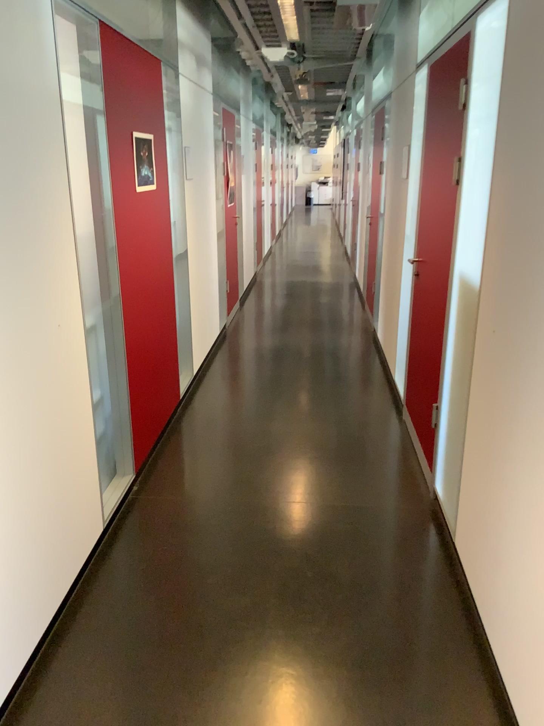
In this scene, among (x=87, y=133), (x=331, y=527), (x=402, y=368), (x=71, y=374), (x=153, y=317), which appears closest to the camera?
(x=71, y=374)

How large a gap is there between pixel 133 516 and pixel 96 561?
367mm

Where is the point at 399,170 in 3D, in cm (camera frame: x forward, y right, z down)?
(431, 92, -132)

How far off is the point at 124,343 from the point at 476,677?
80.7 inches

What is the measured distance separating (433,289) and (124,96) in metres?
1.84

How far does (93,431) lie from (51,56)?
143 cm

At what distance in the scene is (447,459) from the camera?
2.67 m

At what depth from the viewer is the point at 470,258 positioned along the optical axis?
7.79ft

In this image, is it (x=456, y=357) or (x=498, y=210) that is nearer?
(x=498, y=210)

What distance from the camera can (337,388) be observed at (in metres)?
4.41

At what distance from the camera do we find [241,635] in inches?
82.8

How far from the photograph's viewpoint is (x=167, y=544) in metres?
2.61

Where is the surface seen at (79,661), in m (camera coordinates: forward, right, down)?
(2.01, -0.64, 1.02)

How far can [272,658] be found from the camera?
2008mm

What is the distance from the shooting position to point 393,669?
6.46ft

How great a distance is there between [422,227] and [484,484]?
1.87 m

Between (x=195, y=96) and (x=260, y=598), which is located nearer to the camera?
(x=260, y=598)

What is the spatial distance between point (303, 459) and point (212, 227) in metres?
2.35

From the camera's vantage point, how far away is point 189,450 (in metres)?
3.46

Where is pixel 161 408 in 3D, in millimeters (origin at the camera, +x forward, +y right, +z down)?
(3617, -657, 320)

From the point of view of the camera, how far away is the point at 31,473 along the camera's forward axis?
1.90m

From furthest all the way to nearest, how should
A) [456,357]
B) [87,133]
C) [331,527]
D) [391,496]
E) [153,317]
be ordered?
[153,317] → [391,496] → [331,527] → [456,357] → [87,133]

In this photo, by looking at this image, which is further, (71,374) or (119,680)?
(71,374)
